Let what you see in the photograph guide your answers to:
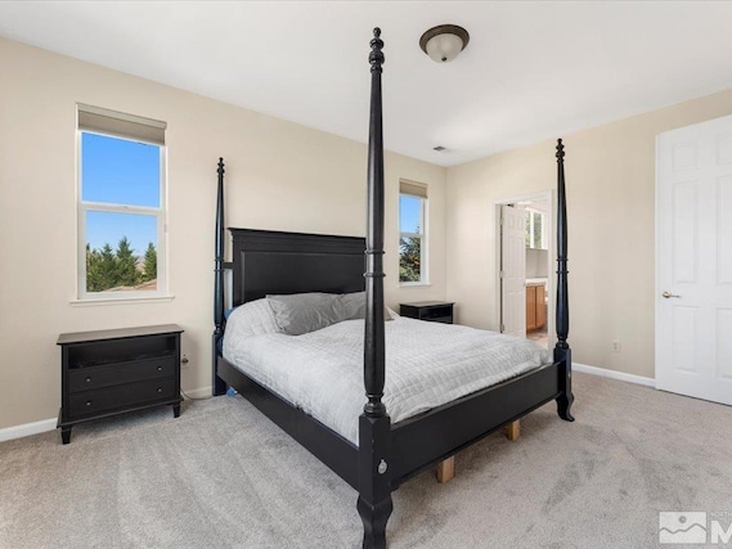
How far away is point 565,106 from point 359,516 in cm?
367

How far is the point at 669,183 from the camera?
314 cm

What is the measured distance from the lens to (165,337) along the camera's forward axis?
2.86m

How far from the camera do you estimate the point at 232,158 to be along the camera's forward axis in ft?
11.2

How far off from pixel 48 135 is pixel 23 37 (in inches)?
24.7

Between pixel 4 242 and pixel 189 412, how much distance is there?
173 centimetres

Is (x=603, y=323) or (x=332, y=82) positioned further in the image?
(x=603, y=323)

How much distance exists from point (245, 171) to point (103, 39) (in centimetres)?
133

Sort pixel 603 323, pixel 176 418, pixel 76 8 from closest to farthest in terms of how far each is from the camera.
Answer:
1. pixel 76 8
2. pixel 176 418
3. pixel 603 323

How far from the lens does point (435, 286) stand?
5.22 metres

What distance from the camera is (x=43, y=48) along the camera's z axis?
262 centimetres

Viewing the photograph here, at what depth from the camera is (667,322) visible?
316 centimetres

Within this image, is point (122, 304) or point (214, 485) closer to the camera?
point (214, 485)

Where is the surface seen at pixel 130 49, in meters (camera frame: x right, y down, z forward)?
(-1.67, -1.60, 2.59)

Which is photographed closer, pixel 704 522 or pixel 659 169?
pixel 704 522

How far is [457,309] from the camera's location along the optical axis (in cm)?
522

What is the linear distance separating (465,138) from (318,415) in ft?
11.7

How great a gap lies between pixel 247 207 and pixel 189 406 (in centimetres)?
186

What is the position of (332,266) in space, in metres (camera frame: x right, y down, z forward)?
(-0.36, -0.09, 3.92)

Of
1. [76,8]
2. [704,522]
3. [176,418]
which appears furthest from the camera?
[176,418]

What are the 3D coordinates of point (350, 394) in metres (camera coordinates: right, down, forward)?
(-0.07, 0.56, 1.67)

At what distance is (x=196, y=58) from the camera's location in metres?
2.67

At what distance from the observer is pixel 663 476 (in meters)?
1.89
